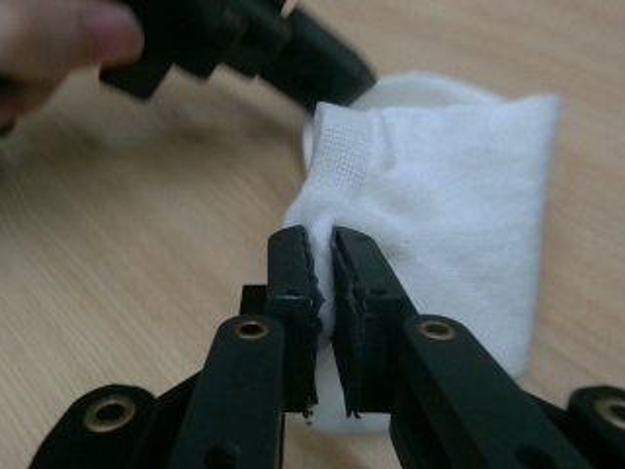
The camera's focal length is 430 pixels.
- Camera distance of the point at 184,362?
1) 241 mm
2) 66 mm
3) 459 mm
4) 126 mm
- 4
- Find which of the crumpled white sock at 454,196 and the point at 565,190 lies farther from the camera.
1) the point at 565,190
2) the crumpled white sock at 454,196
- 1
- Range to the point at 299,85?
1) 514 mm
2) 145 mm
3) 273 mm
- 2
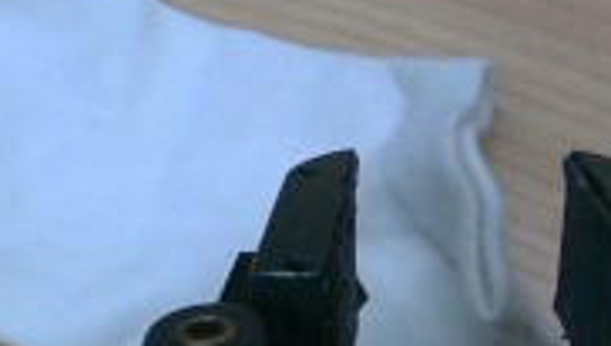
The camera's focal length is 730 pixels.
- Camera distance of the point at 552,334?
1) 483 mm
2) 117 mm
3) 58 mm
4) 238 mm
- 2
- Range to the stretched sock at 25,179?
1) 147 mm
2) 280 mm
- 1
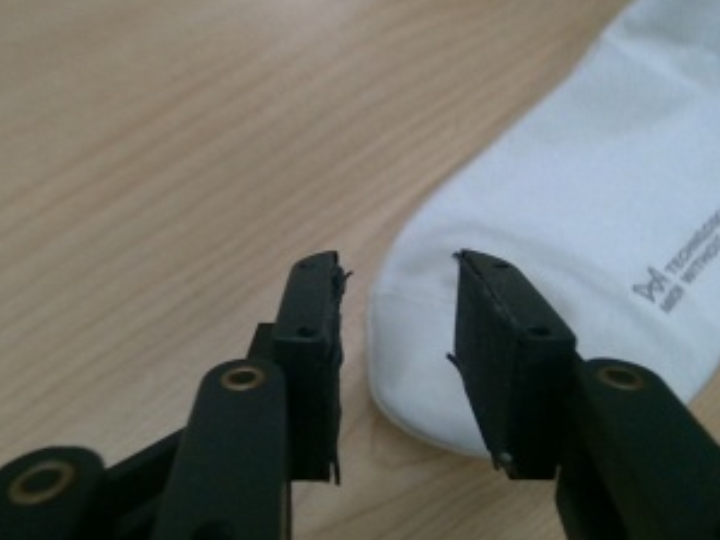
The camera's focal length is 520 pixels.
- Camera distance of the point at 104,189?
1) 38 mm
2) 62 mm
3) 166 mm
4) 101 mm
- 3
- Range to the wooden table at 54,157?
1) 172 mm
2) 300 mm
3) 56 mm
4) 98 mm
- 1
